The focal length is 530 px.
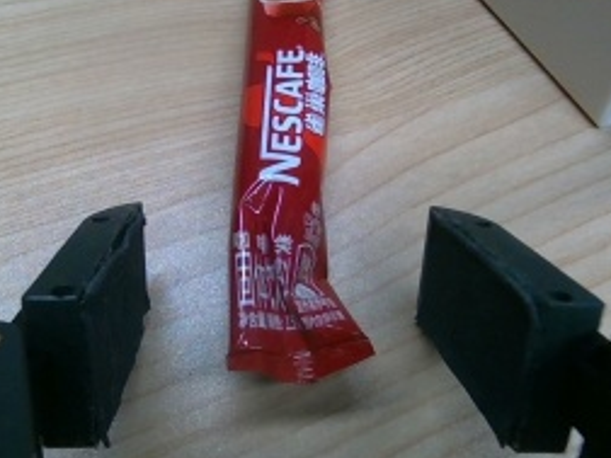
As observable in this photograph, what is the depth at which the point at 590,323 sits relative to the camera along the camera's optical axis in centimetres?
6.9

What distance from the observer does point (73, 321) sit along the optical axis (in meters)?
0.06

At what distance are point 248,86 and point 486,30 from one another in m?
0.08

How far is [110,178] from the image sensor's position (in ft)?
0.39

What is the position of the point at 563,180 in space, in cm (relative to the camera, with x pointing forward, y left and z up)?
(13.4, -6.0, 1.2)

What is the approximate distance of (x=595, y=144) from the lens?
140 mm

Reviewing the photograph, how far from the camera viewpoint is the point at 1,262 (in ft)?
0.34

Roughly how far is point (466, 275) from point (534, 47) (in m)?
0.10

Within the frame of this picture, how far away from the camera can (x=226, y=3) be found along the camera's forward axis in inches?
5.99

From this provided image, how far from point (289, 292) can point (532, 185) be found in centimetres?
6.8

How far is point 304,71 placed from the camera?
0.403ft

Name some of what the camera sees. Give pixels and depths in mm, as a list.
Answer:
- red Nescafe stick sachet (282, 156): 112 mm

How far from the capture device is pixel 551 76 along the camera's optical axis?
151mm

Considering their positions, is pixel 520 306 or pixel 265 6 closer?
pixel 520 306

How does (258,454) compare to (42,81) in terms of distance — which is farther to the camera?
(42,81)

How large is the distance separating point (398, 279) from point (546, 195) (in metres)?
0.04

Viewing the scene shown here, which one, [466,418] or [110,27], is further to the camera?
[110,27]

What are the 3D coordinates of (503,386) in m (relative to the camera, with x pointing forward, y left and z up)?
(0.075, -0.026, -0.021)
